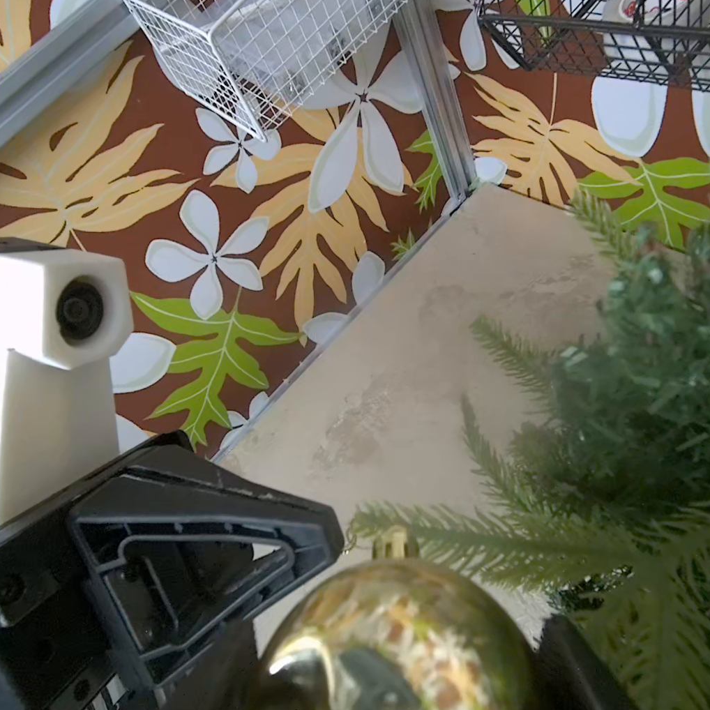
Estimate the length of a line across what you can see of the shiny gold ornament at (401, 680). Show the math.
True size: about 4.5 cm
Edges: (256, 680), (535, 680)
Apparent size = 535 - 256 = 279 px
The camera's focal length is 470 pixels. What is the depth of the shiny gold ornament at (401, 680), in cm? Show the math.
Distance from the camera = focal length * true size / apparent size = 470 * 4.5 / 279 = 7.6 cm
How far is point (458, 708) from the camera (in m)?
0.069
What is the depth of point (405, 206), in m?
0.729
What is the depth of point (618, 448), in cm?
14.4
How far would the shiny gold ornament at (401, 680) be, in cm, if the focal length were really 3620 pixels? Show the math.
Distance from the camera = focal length * true size / apparent size = 3620 * 4.5 / 279 = 58.4 cm
